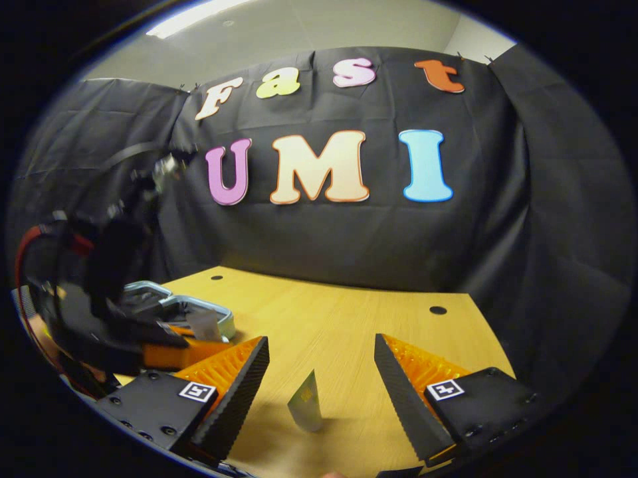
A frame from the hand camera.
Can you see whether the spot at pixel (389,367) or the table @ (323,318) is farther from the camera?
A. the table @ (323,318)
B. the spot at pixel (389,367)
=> A
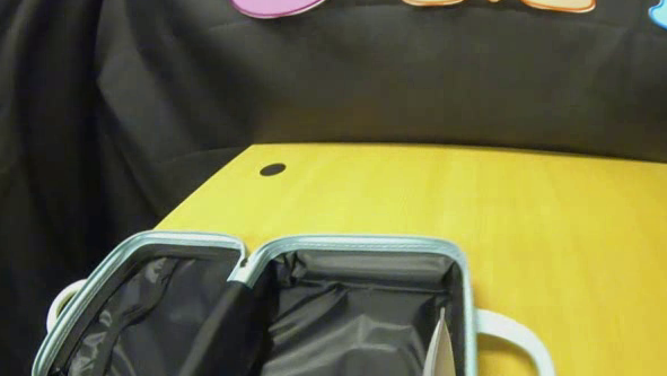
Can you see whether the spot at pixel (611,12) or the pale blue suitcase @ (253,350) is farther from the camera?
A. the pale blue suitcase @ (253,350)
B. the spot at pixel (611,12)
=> B
